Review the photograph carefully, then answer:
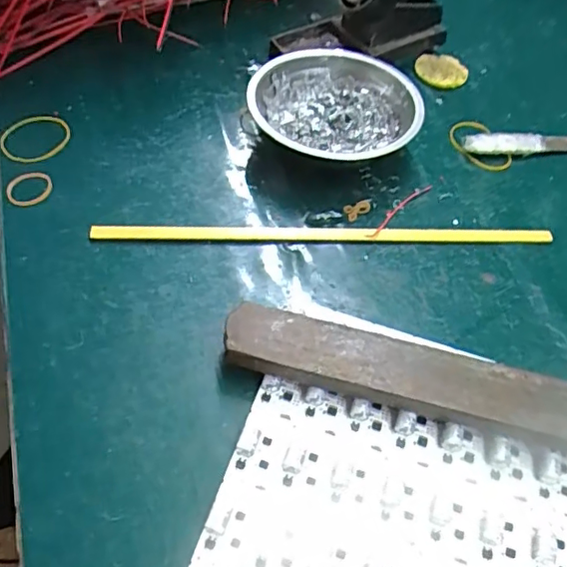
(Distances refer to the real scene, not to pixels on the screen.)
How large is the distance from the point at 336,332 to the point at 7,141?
29.8 centimetres

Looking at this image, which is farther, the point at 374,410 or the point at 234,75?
the point at 234,75

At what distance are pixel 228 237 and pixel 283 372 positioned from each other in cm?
11.9

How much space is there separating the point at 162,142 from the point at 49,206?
99mm

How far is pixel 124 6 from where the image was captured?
51.1cm

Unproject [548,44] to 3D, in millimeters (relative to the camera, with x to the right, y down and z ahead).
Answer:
(262, -236, 558)

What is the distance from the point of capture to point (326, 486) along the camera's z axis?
0.288 meters

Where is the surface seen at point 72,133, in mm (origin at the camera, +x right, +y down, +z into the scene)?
(-162, -116, 434)

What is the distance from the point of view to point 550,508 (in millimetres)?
289

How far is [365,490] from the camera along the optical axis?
28.8 cm

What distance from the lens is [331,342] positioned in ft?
1.012

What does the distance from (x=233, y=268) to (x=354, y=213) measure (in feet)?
0.323

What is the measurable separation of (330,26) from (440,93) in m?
0.122

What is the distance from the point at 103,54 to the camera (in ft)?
1.661

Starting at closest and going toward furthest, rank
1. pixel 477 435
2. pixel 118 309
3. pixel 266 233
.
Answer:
1. pixel 477 435
2. pixel 118 309
3. pixel 266 233

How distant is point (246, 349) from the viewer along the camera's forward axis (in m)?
0.303

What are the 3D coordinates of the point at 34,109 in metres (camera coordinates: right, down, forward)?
(-0.196, -0.137, 0.444)

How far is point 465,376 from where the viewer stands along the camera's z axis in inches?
11.85

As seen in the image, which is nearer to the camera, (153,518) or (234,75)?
(153,518)

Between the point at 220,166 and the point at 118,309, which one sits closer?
the point at 118,309

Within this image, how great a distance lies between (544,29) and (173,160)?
0.419 metres

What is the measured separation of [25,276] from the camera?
36.0 cm

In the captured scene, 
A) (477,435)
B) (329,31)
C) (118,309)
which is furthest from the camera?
(329,31)
